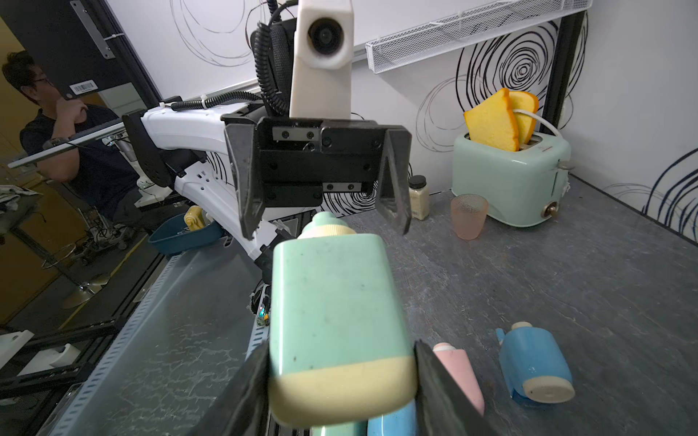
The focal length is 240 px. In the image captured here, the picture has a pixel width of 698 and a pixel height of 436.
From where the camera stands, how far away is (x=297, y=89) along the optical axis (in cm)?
17.5

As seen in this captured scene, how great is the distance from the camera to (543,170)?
46.1 centimetres

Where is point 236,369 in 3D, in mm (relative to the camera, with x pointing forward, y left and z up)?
(459, 199, -268)

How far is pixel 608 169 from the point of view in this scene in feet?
1.90

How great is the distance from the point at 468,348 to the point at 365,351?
39.8cm

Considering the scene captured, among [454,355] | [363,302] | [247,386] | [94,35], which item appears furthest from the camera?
[94,35]

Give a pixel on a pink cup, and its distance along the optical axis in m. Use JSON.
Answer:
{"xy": [468, 214], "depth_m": 0.525}

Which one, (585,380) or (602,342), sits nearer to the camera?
(585,380)

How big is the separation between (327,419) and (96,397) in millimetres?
695

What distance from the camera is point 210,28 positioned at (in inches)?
21.66

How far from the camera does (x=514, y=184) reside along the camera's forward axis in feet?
1.62

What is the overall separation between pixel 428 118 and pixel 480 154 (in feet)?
0.67

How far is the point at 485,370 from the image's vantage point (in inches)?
14.36

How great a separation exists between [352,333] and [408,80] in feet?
2.24

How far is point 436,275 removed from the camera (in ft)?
1.68

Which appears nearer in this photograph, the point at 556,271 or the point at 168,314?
the point at 556,271

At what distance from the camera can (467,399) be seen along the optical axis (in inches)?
2.66

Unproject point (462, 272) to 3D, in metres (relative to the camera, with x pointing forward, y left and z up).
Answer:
(0.504, -0.249, -0.106)
